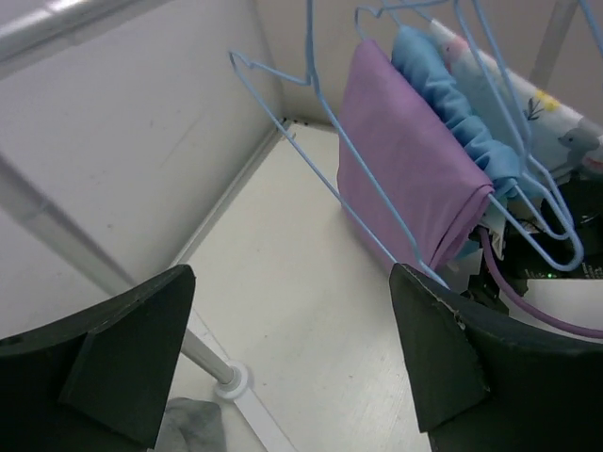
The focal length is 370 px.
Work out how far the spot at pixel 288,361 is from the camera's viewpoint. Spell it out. Fifty-six centimetres
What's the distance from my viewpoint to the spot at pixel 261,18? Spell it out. Seventy-five centimetres
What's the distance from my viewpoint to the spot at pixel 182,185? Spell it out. Seventy centimetres
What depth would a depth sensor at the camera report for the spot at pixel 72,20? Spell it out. Seventeen centimetres
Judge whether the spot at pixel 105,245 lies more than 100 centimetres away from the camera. No
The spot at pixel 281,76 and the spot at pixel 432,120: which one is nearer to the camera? The spot at pixel 432,120
